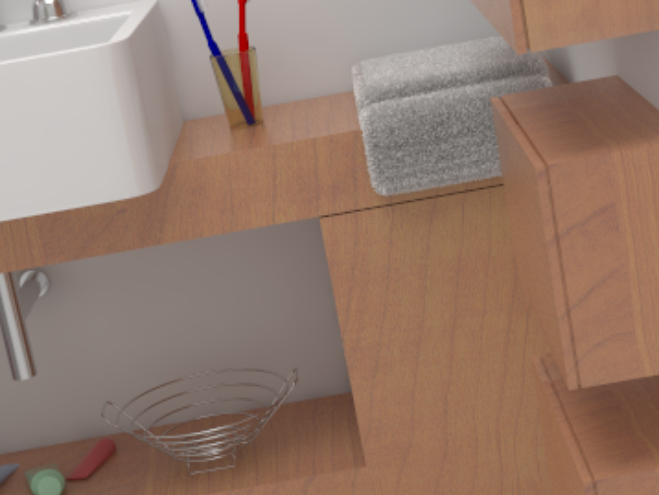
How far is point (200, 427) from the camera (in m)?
2.666
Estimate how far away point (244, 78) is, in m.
2.616
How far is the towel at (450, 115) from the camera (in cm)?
261.5
